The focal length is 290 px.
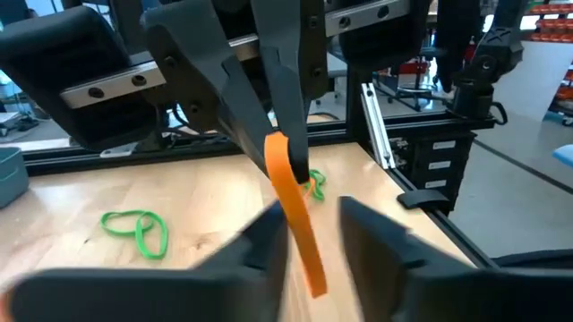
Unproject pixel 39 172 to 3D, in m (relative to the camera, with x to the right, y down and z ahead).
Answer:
(-0.407, 0.014, 0.468)

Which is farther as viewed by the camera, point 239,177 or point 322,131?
point 322,131

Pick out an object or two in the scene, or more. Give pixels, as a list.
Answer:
- orange rubber band (291, 201)

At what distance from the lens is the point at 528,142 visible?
2.35 meters

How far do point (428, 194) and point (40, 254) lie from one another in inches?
17.39

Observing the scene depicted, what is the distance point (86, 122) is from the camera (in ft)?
0.47

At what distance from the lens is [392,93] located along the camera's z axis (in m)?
3.44

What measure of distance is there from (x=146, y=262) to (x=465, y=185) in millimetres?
1965

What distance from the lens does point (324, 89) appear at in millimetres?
147

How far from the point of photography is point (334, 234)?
0.31 metres

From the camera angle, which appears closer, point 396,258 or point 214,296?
point 214,296

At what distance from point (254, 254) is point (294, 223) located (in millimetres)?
18

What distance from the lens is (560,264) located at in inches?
19.32

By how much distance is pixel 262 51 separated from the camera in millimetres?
106

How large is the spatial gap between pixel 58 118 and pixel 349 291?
9.18 inches

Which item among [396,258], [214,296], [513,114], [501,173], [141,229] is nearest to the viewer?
[214,296]

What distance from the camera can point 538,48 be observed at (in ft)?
9.22

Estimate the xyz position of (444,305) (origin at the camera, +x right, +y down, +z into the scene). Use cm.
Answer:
(2.5, 2.3, 4.6)
